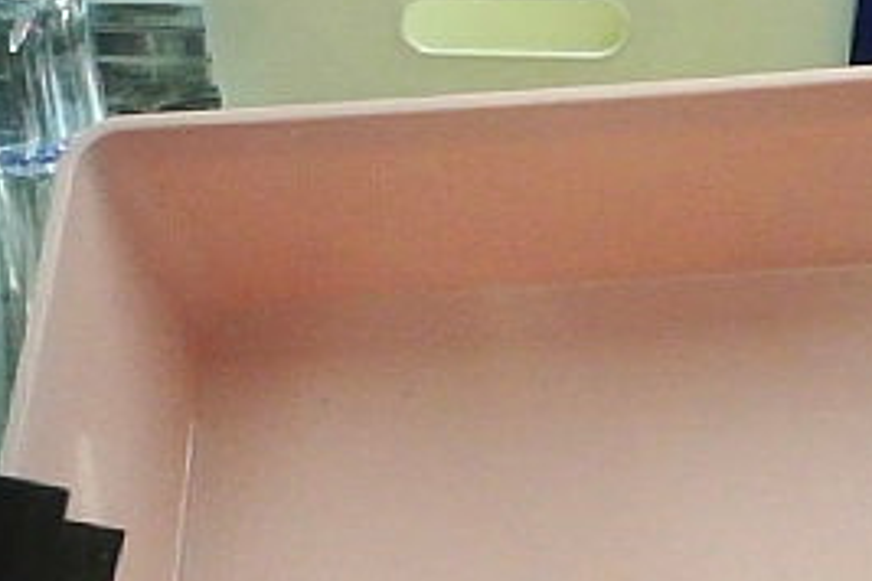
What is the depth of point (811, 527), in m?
0.435
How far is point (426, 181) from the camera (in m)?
0.424
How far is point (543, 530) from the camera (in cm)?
43.9
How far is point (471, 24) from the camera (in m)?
0.941
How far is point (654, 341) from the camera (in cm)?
46.9
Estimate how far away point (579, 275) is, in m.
0.475
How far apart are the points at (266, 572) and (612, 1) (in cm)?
21.6
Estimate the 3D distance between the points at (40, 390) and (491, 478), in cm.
13.1
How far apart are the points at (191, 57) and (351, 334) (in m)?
0.525
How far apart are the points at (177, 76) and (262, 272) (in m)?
0.525
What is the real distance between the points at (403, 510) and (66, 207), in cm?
12.6
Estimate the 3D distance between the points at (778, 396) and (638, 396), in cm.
4.0
